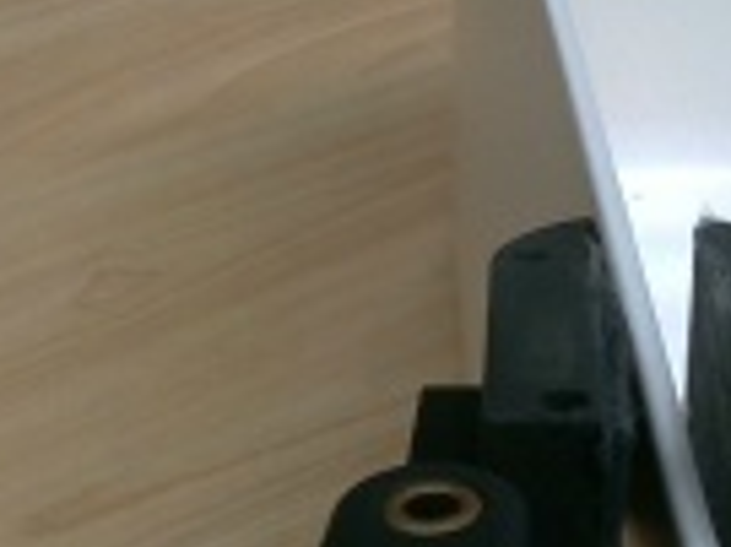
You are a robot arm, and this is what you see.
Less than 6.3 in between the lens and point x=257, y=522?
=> no
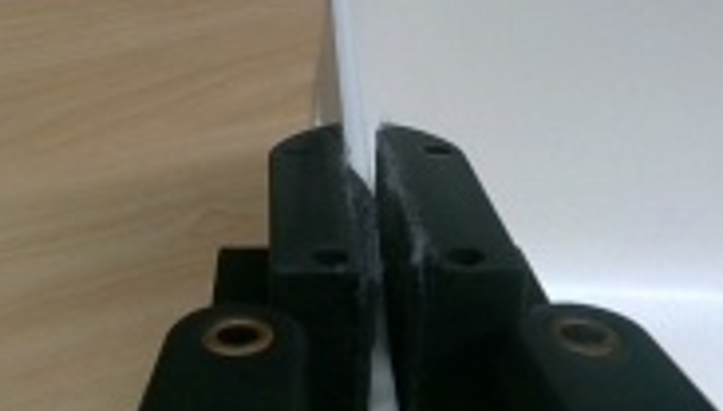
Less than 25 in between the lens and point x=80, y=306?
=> yes
